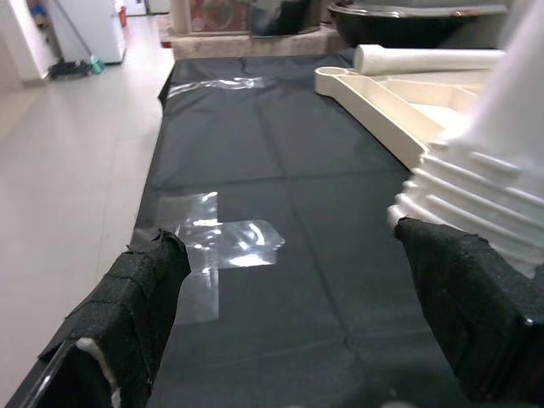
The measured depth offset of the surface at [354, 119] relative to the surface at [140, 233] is 8 inches.
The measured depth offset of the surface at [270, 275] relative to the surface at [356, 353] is 2 inches.
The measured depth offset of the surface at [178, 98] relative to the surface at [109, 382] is 20 inches.
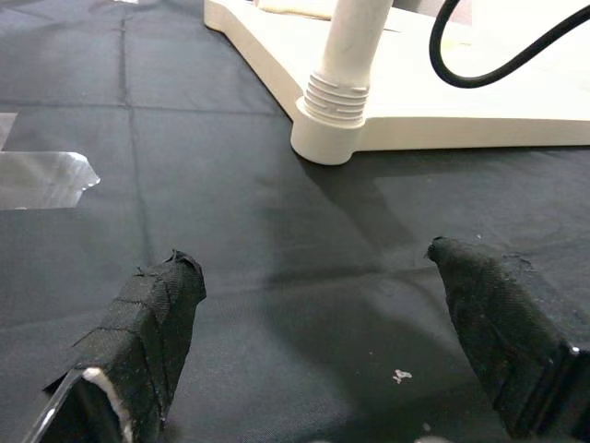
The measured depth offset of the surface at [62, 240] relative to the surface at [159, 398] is 5 inches.
